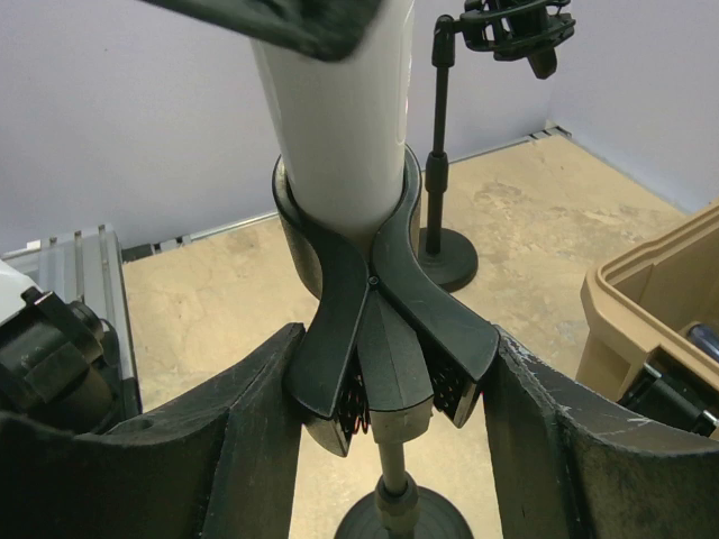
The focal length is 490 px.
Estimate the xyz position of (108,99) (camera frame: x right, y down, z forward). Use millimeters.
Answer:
(-292, -199, 593)

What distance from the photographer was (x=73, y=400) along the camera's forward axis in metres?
0.41

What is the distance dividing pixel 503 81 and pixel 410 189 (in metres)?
0.73

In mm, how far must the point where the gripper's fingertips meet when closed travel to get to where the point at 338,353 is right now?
37

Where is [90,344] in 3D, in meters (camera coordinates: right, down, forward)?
(-0.207, 0.058, 0.393)

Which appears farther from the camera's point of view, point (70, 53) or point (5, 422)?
point (70, 53)

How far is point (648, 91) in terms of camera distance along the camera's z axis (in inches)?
25.89

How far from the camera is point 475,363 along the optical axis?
0.11 m

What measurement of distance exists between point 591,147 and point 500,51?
49.1cm

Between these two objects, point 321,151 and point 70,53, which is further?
point 70,53

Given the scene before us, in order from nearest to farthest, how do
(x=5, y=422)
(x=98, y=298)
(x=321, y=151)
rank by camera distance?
(x=5, y=422) → (x=321, y=151) → (x=98, y=298)

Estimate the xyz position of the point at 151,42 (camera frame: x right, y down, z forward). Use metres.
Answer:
(-0.235, -0.258, 0.573)

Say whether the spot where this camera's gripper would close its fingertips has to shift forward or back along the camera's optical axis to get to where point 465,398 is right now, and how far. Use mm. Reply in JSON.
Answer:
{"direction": "back", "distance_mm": 36}

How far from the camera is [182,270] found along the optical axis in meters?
0.62

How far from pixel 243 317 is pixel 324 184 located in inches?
17.79

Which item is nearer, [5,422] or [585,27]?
[5,422]

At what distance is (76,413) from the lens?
0.41 m

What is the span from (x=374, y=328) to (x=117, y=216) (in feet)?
2.15

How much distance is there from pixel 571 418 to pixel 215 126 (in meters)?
0.66

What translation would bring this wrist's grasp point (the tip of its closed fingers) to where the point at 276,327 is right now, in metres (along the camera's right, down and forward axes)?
(-0.099, 0.035, 0.393)

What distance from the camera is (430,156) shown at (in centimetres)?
49.7

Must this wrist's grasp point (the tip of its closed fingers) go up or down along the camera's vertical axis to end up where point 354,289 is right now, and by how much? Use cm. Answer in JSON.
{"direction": "up", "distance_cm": 2.3}

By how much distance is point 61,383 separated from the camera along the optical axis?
38.4 centimetres

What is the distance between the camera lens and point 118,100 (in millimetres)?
597

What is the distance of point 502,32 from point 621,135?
1.491 ft

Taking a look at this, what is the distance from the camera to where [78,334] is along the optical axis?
38.5 centimetres

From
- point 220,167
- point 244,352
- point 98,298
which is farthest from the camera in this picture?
point 220,167
